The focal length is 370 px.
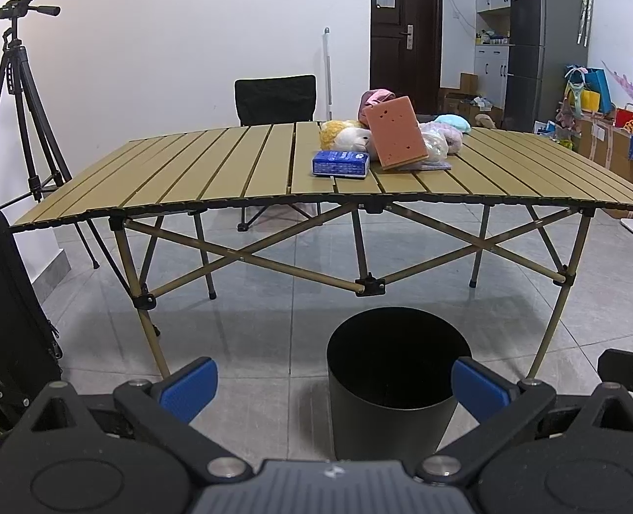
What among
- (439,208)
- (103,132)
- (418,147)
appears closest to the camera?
(418,147)

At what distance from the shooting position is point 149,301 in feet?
1.911

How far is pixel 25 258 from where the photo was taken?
997 millimetres

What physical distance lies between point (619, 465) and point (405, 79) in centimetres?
452.0

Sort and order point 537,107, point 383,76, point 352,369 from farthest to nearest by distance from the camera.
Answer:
point 383,76, point 537,107, point 352,369

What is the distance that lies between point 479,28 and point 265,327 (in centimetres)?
441.5

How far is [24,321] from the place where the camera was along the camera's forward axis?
1.920ft

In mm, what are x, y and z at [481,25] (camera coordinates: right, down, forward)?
(1938, -2826, 3457)

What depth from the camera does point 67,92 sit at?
178.0cm

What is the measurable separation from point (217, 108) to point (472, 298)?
5.572ft

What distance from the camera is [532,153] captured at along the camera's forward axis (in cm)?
68.0

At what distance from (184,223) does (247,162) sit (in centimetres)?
108.6

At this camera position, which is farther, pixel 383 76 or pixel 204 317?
pixel 383 76

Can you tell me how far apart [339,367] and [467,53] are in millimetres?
4466

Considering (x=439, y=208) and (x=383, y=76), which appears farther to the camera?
(x=383, y=76)

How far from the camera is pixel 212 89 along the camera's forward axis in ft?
6.185

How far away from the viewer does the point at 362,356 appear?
62.4 cm

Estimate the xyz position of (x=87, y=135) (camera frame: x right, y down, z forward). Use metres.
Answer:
(-1.478, -0.792, 1.940)

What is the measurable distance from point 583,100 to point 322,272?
2410 mm

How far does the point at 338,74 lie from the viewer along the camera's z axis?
187.8 centimetres

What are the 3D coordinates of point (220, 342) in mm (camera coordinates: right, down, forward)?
(-254, 222, 924)

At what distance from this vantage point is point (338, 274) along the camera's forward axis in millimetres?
1176

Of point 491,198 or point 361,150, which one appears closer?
point 491,198
